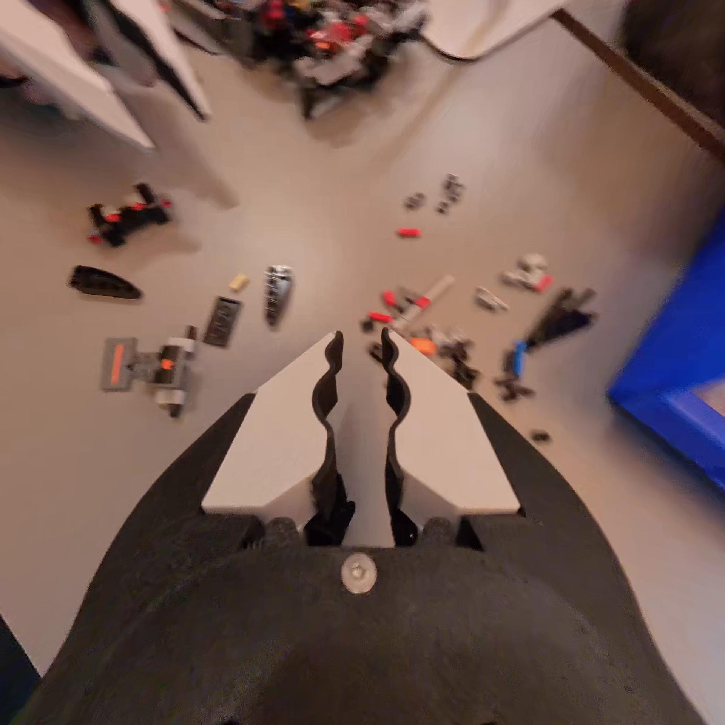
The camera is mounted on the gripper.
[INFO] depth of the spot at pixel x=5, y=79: 16cm
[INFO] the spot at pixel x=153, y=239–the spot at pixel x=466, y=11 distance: 34cm
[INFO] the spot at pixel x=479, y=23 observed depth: 27cm
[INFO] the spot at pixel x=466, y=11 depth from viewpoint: 27cm
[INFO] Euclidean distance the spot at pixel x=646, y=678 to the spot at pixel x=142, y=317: 25cm
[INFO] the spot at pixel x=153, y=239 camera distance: 21cm
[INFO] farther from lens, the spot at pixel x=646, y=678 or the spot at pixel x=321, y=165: The spot at pixel x=321, y=165
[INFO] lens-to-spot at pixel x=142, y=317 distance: 19cm
